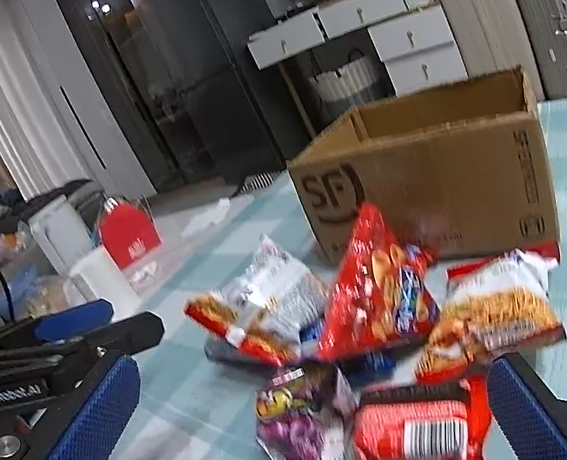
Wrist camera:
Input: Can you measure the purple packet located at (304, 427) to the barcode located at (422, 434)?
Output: Around 5.6 centimetres
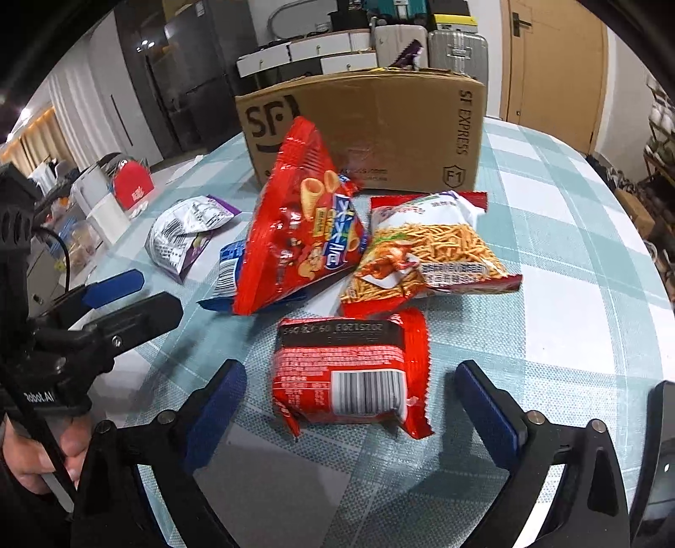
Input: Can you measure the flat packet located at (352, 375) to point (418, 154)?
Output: Around 16.4 centimetres
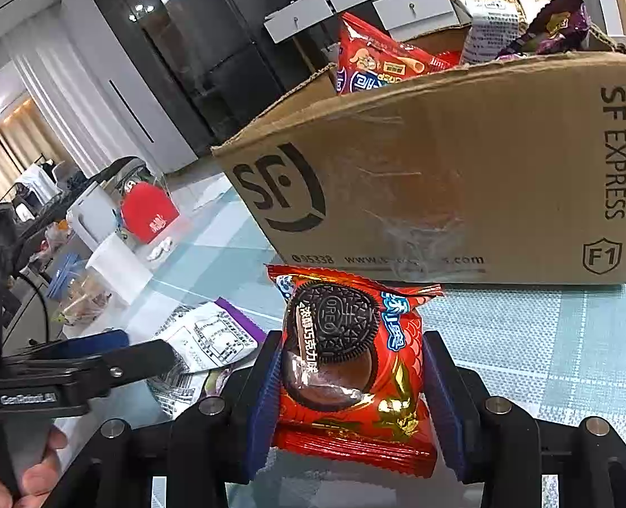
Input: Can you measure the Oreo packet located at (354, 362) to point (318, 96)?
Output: Around 19.3 centimetres
